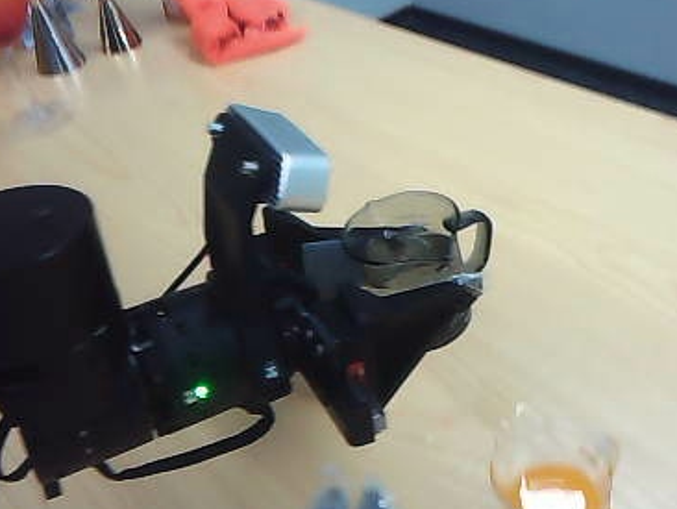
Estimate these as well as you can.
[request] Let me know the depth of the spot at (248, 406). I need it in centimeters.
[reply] 37.6 centimetres, roughly.
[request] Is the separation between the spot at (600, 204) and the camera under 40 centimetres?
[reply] no
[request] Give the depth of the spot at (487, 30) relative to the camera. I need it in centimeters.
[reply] It's roughly 251.6 centimetres from the lens.
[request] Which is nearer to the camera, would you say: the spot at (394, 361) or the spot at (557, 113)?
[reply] The spot at (394, 361), I think.
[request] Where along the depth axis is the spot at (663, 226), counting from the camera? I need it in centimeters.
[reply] 62.7 centimetres, roughly.
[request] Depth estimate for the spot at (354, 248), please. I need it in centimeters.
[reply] Depth: 41.3 centimetres.
